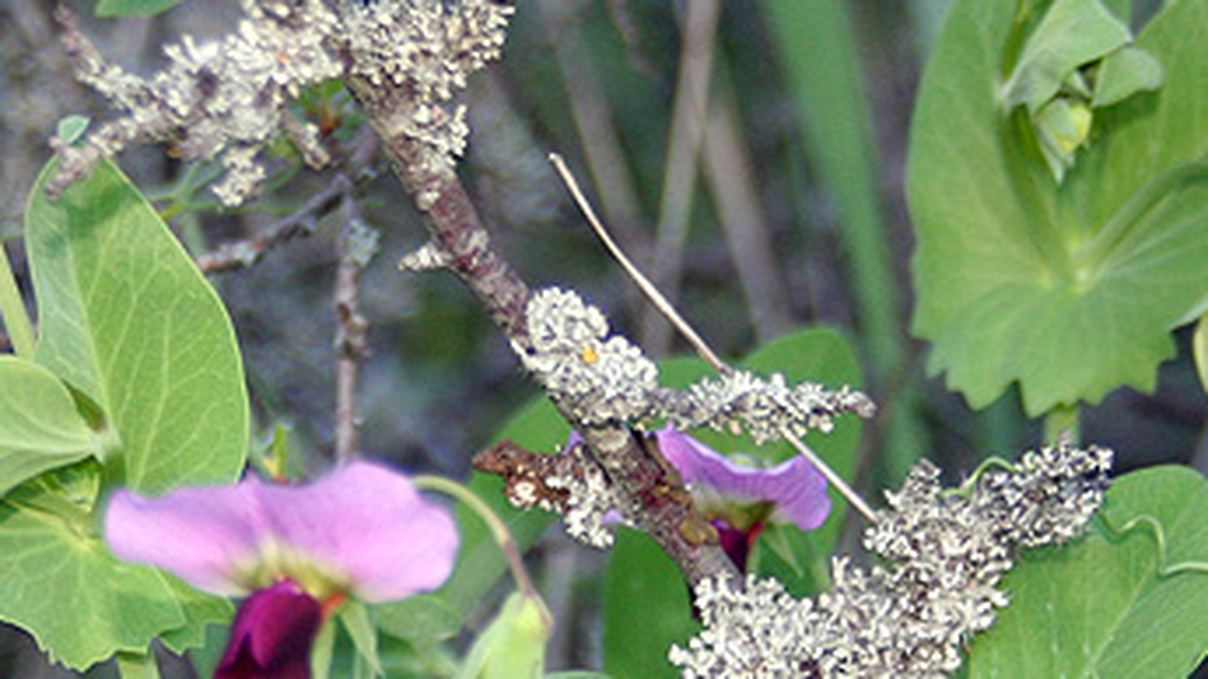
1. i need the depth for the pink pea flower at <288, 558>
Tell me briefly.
It's 20.7 cm away.
